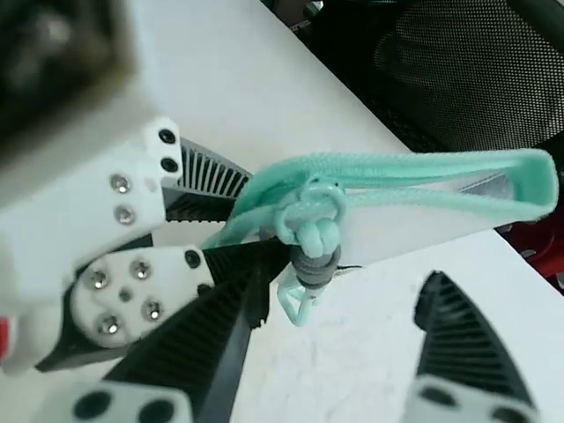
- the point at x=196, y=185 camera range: 18.1 centimetres.
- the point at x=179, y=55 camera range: 40.6 centimetres.
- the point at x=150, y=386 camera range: 8.3 centimetres.
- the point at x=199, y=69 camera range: 40.9 centimetres.
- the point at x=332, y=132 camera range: 44.9 centimetres.
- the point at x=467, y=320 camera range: 10.0 centimetres.
